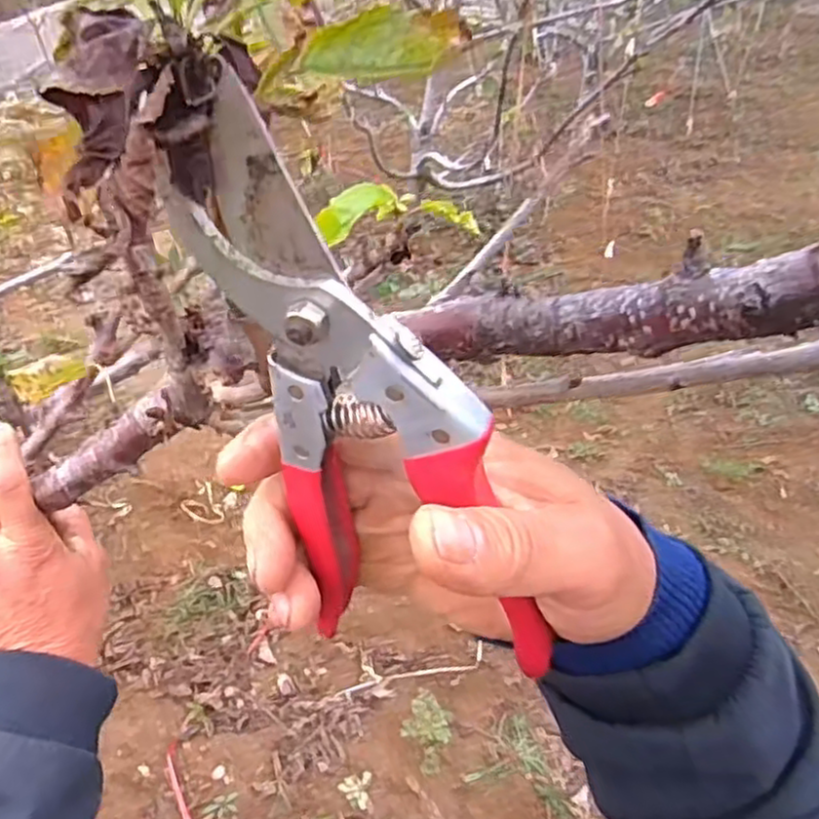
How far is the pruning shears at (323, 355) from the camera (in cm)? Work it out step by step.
Opposite edges: (189, 55), (542, 674)
Real size parallel to the image plane ≈ 21.1 cm
Size in pixels = √((542 - 189)² + (674 - 55)²) = 713 px
Focal length ≈ 730 px
Depth = focal length × real size / size in pixels = 730 × 21.1 / 713 = 21.6 cm
